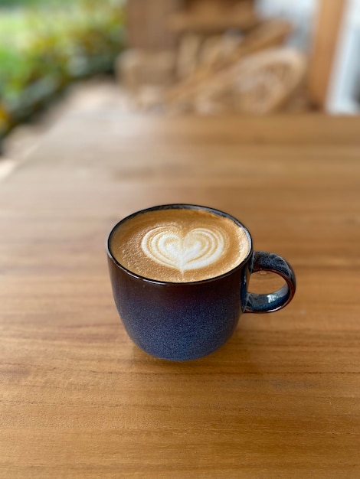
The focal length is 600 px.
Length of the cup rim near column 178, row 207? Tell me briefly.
Maybe 9.9 cm.

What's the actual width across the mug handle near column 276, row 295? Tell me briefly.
About 2.9 cm, judging by the image.

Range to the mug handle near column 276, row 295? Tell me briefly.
The depth is 38.2 cm.

